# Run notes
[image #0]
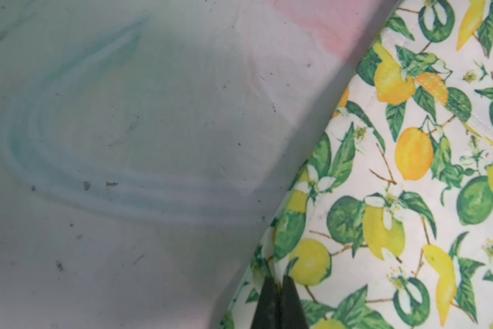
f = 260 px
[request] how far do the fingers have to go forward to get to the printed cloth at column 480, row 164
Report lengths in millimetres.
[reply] 51 mm.
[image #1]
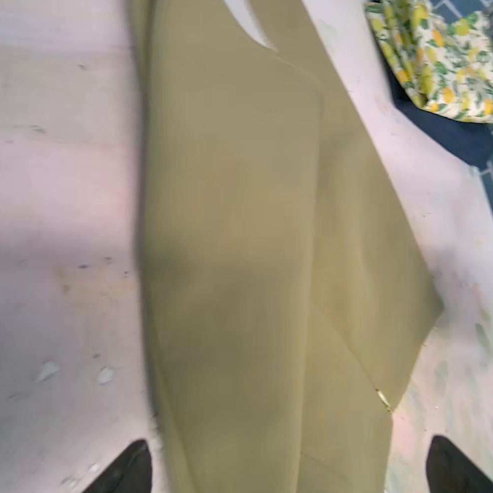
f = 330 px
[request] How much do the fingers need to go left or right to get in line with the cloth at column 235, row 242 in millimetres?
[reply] Left by 31 mm.
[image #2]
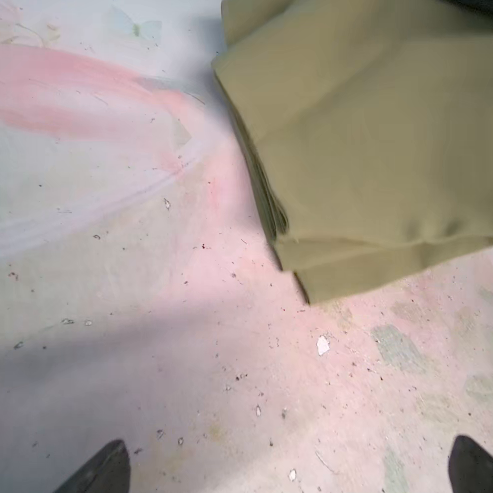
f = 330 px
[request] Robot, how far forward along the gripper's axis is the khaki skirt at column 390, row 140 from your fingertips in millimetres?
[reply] 157 mm.
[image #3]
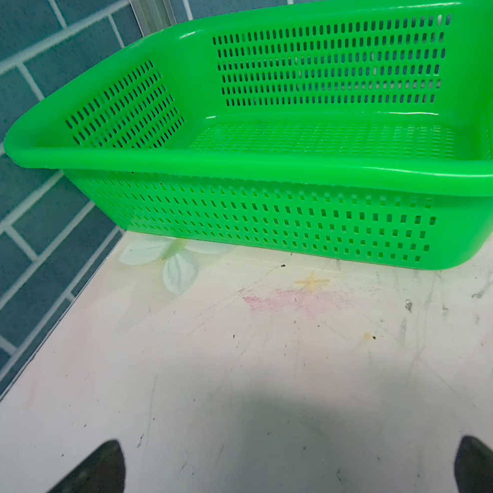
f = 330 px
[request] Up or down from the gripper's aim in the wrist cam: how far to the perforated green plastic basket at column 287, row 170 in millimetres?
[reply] Up by 46 mm.
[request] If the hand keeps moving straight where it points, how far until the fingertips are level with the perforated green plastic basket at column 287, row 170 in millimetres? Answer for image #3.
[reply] 95 mm.
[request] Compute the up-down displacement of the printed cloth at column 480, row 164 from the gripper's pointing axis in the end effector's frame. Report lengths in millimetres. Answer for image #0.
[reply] Up by 10 mm.
